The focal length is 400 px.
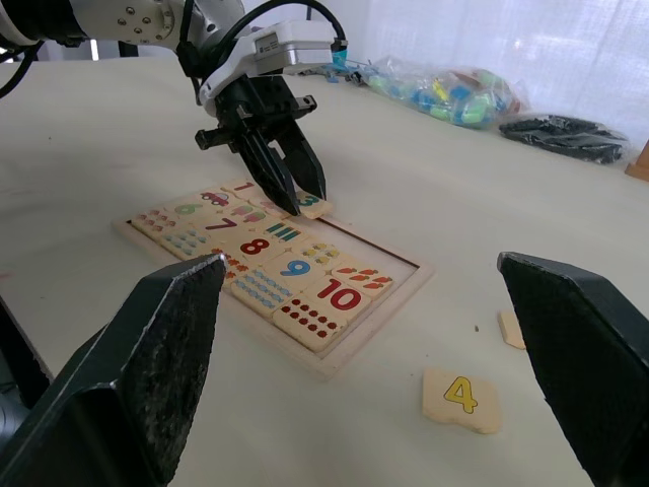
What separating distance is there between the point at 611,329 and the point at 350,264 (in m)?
0.210

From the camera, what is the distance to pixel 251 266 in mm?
258

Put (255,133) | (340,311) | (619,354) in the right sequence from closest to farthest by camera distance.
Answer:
(619,354), (340,311), (255,133)

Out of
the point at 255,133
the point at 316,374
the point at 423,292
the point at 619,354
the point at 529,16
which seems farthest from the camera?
the point at 529,16

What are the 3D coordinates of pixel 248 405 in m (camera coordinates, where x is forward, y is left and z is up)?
(0.179, 0.034, -0.074)

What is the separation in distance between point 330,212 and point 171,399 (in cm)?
27.1

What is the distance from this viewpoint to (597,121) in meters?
0.707

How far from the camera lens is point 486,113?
0.601m

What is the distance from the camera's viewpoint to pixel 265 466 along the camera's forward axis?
6.17 inches

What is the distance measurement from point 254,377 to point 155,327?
13.7cm

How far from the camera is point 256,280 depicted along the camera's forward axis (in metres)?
0.246

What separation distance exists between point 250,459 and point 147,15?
0.299m

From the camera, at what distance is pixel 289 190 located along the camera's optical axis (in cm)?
29.8

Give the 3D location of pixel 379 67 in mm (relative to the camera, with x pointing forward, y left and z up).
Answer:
(775, -107, 339)

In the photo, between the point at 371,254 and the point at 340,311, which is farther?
the point at 371,254

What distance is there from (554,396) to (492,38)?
874mm

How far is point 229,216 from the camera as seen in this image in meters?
0.307

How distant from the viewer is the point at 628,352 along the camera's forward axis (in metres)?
0.061

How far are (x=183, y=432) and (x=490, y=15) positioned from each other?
0.917 m

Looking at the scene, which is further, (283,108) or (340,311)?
(283,108)

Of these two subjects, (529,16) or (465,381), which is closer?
(465,381)

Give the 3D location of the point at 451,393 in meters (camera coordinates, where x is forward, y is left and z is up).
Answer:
(0.195, -0.062, -0.074)

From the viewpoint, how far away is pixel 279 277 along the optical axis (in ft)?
0.825
